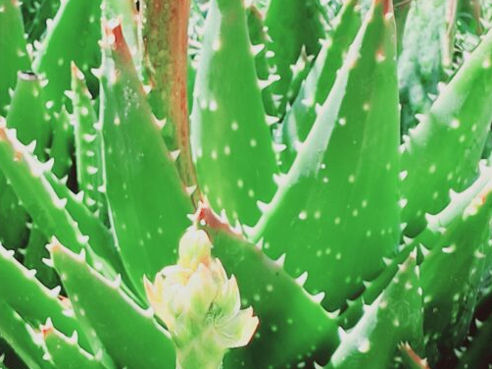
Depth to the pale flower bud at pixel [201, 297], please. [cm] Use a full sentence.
Measured from the camera, the pale flower bud at pixel [201, 297] is 55.3 cm away.
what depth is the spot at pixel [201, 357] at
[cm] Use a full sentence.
The spot at pixel [201, 357] lies at roughly 56.0 cm from the camera.
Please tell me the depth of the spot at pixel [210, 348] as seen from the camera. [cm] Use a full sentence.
In this image, the depth of the spot at pixel [210, 348] is roughly 55.9 cm.
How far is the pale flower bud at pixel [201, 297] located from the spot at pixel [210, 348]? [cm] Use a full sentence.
Going straight from the pale flower bud at pixel [201, 297] to the spot at pixel [210, 348] covers 1.7 cm.
